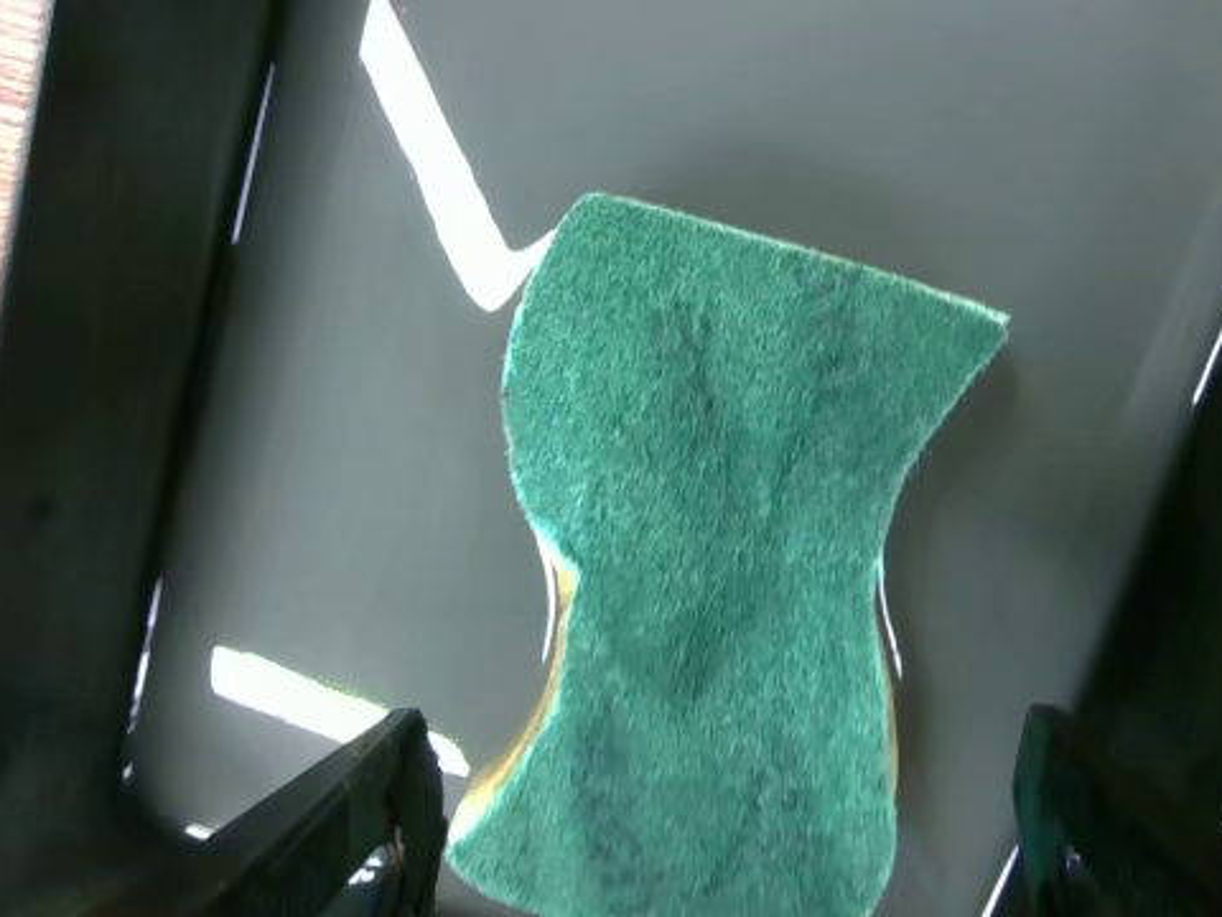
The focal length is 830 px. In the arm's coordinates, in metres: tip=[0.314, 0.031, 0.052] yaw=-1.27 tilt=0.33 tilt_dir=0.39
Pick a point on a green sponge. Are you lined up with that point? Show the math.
Green sponge: at (737, 378)
Spot straight below the gripper: (727, 657)
Offset right in the image ≈ 0.001 m
Offset up in the image ≈ 0.043 m
Image right, in the arm's axes = (cos(yaw), sin(yaw)) = (cos(-1.27), sin(-1.27)) = (0.296, -0.955)
Image up, in the arm's axes = (-sin(yaw), cos(yaw)) = (0.955, 0.296)
Move = offset right × image right + offset up × image up = 0.001 × (0.296, -0.955) + 0.043 × (0.955, 0.296) = (0.041, 0.012) m
New position = tip + move = (0.314, 0.031) + (0.041, 0.012) = (0.355, 0.043) m
Distance to move = √(0.041² + 0.012²) = 0.043 m
Lined up (within 0.02 m)? 0.043 ≥ 0.02, so no
